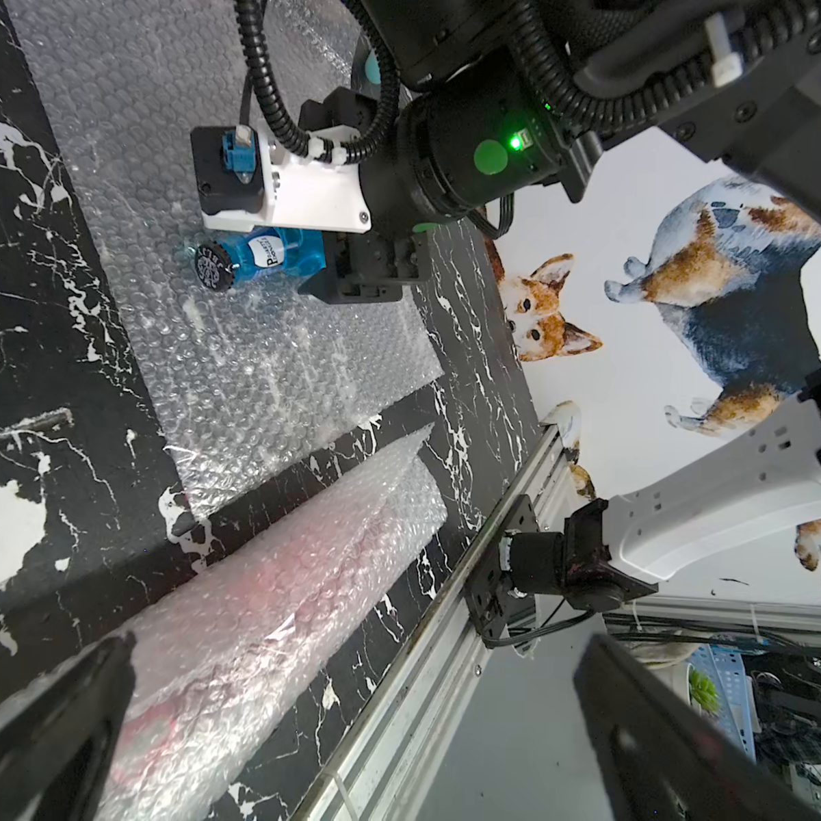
How much should the end effector move right or left, up or down, and forward or back to get to the blue bottle @ (267, 252)? Tell me briefly. -> The blue bottle @ (267, 252) is 5.4 cm to the left, 3.9 cm up and 21.8 cm forward.
What's the distance from my viewpoint to the bubble wrap sheet @ (239, 637)? Tell me briefly. -> That's 20.8 cm.
Does reaching the bubble wrap sheet @ (239, 637) mean moving the hand left or right? Tell me briefly. -> Left, I think.
